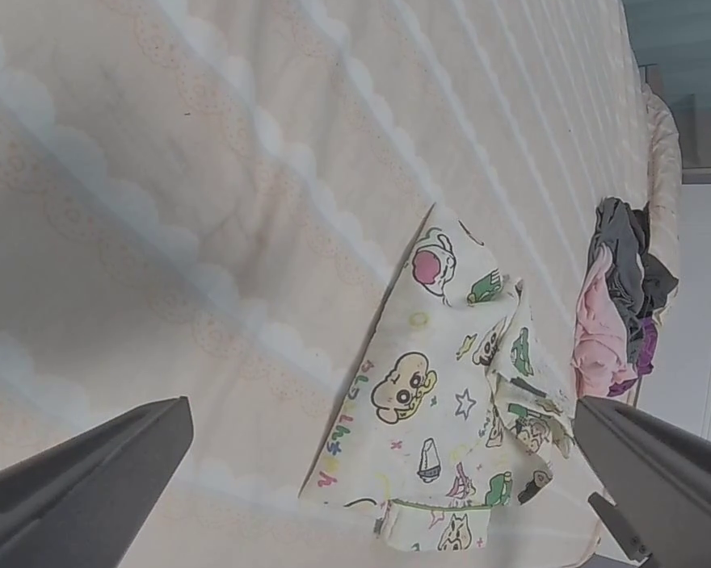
[request] From this vantage point, how far off is the spot at pixel x=338, y=351?
[reply] 25.3 centimetres.
[request] In this picture, how far from the camera is the spot at pixel x=352, y=176?
[reply] 24.2 centimetres.
[request] What is the distance between the camera and the spot at pixel x=434, y=89?
[reply] 29.0 centimetres.
[request] Checking: how far is the spot at pixel x=36, y=55 from my camera right now?
[reply] 11.7 centimetres.
[request] Compare the spot at pixel x=710, y=89 with the spot at pixel x=678, y=24: which one is closer to the camera?
[reply] The spot at pixel x=678, y=24.
[request] What's the distance between the spot at pixel x=338, y=351 and the spot at pixel x=36, y=55?
[reply] 21.0 centimetres.
